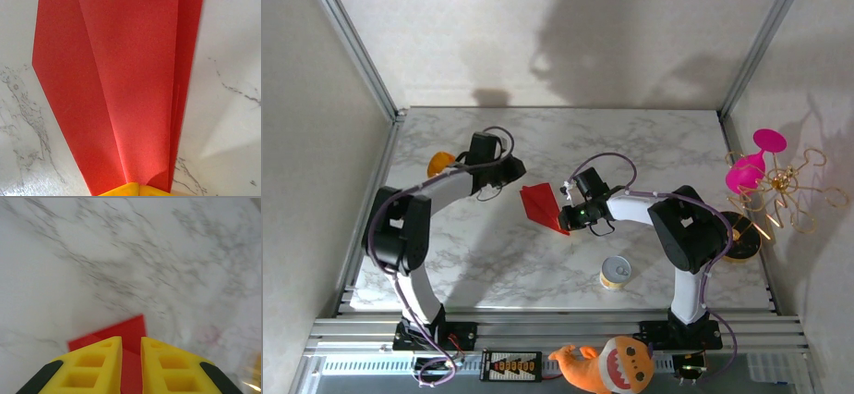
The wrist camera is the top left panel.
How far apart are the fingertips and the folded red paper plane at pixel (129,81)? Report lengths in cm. About 5.1 centimetres.
